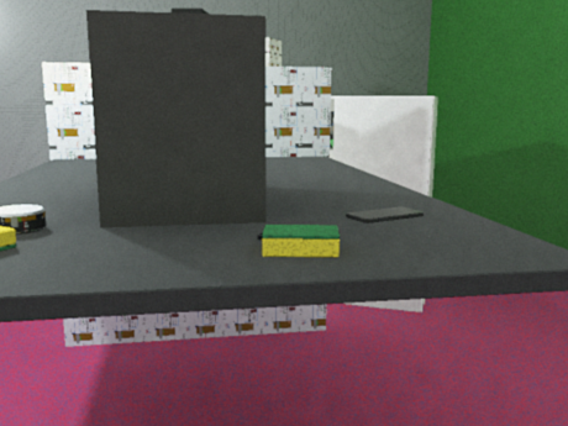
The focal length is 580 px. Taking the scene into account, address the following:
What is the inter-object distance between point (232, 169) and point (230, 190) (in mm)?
37

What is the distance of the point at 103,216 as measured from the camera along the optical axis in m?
0.98

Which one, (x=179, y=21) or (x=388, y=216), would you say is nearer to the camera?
(x=179, y=21)

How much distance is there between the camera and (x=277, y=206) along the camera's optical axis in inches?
46.99

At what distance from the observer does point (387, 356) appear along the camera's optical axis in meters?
2.21

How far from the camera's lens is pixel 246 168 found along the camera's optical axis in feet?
3.32

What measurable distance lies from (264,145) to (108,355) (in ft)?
5.00

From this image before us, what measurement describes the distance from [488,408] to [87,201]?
1.39 metres

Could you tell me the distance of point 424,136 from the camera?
2.53 metres

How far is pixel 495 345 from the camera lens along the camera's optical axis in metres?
2.31

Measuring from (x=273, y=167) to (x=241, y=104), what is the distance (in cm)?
93.1

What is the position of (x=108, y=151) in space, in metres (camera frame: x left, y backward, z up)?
(0.293, -0.966, 0.103)

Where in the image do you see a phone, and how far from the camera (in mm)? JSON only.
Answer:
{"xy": [384, 215], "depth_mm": 1063}

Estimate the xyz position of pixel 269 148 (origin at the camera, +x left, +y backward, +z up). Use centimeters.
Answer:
(5.6, -228.2, 25.4)

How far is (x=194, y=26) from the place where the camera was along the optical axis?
3.128 feet

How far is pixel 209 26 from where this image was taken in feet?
3.14

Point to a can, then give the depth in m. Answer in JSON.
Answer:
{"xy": [20, 217], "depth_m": 0.929}
